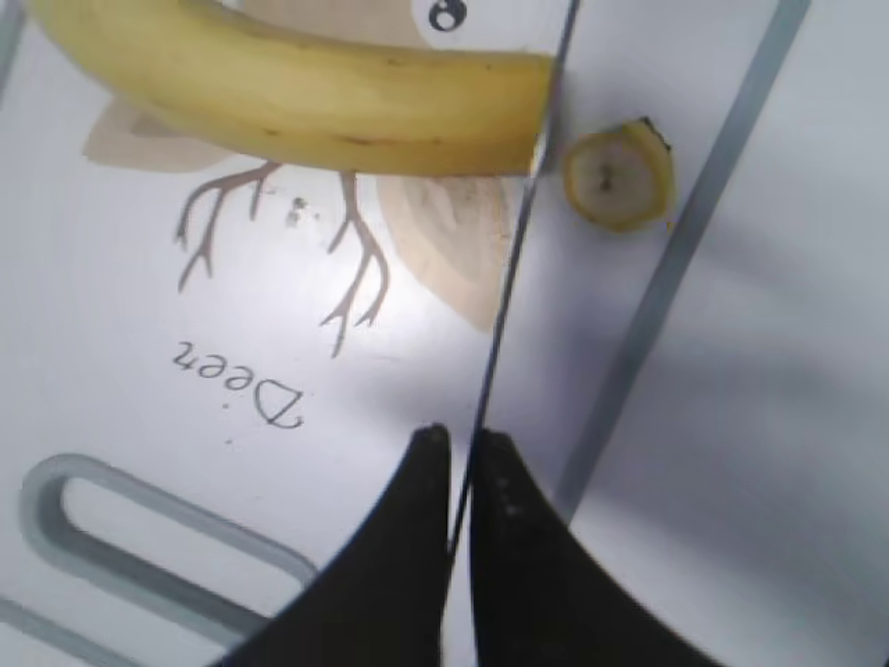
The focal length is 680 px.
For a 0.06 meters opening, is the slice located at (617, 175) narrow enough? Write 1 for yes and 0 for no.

1

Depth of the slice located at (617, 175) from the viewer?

It's about 21.1 centimeters away.

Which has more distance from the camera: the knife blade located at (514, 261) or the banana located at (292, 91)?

The knife blade sits farther back.

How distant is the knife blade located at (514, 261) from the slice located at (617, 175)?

They're about 4.1 centimeters apart.

